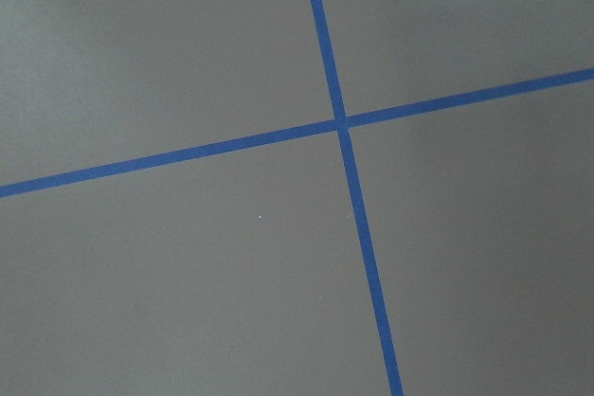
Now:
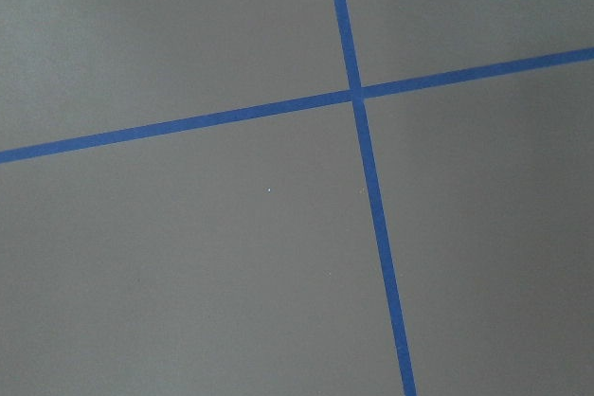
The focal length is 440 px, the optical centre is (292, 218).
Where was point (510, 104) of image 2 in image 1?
[488, 129]
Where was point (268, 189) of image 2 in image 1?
[259, 216]
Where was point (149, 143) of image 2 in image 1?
[144, 175]
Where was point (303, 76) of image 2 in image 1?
[290, 107]
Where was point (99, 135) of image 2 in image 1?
[96, 168]
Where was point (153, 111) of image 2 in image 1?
[147, 144]
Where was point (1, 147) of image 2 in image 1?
[3, 181]
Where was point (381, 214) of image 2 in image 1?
[368, 237]
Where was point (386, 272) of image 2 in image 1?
[374, 293]
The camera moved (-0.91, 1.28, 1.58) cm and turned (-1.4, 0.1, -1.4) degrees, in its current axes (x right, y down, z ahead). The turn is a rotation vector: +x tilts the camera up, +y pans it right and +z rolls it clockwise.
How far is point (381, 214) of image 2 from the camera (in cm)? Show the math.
In image 1: (368, 237)
Lens distortion: small
Corrected for the turn = (368, 237) rotated by (1.4, -0.1, 1.4) degrees = (367, 228)
Disparity in x = 367 - 381 = -14 px
Pixels from centre = 367 - 292 = 75 px
Depth = (focal length * move right - pixels from centre * move ahead) / disparity = (440 * (-0.91) - 75 * 1.58) / (-14) = (-400.4 - 118.5) / (-14) = -518.9 / (-14) = 37.1 cm
